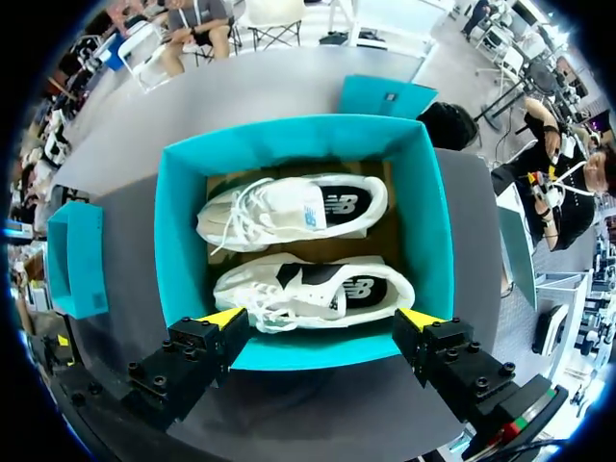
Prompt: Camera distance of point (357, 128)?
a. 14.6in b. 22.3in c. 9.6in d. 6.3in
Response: c.

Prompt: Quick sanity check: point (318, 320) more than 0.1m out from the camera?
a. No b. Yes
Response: b.

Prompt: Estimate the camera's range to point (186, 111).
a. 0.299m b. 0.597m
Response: b.

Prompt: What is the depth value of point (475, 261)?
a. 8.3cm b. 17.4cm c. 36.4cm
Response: c.

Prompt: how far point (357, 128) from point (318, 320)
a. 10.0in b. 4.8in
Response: a.

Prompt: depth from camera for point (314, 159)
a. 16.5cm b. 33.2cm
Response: b.

